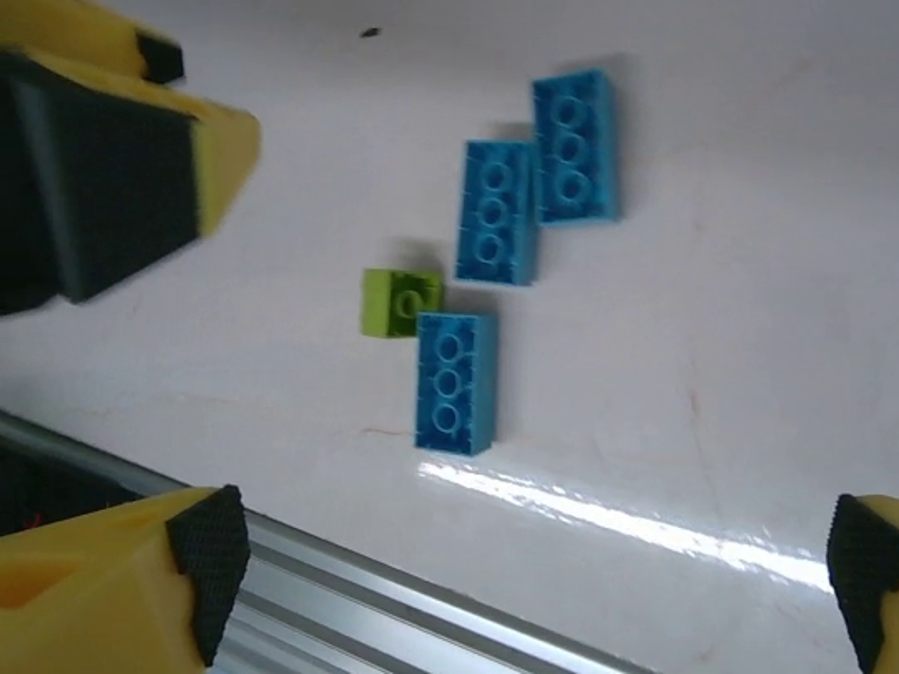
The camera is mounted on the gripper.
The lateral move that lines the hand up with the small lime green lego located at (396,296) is 7 cm left.
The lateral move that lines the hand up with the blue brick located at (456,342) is 4 cm left.
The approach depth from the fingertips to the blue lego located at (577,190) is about 20 cm.
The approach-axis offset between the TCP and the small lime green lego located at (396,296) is 20 cm.
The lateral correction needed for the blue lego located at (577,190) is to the right.
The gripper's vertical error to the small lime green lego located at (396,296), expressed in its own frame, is 7 cm down.
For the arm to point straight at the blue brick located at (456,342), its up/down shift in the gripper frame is 9 cm down.
